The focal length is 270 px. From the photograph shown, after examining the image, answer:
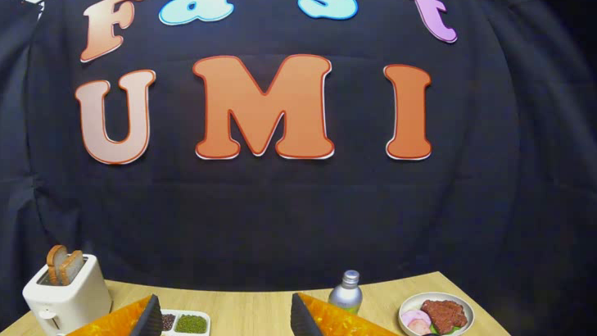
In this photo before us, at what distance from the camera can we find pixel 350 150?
69.0cm

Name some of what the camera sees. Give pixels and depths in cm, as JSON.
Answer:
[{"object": "white toaster", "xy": [65, 297], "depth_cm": 26.2}, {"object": "silver bottle", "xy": [347, 292], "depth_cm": 40.7}, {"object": "white divided tray", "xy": [185, 331], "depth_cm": 41.3}]

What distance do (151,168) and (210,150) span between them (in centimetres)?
18.2

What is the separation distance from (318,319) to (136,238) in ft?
2.547

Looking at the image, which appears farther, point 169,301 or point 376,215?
point 376,215

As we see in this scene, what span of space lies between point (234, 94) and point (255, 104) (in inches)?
2.38

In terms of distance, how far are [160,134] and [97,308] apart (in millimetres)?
531

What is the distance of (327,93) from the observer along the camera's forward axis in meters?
0.665

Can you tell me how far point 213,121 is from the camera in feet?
2.142

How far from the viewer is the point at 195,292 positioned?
1.965 ft

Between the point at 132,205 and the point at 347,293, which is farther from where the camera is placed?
the point at 132,205

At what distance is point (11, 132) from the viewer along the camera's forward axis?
19.57 inches

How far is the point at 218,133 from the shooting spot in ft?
2.161

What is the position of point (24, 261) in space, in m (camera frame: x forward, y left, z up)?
(0.481, 0.887, -0.349)

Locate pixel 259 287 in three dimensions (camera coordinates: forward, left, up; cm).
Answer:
(72.0, 10.0, -40.5)

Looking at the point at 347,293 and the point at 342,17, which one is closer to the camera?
the point at 347,293

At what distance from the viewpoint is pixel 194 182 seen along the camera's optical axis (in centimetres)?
67.2

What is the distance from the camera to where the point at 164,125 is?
25.46 inches
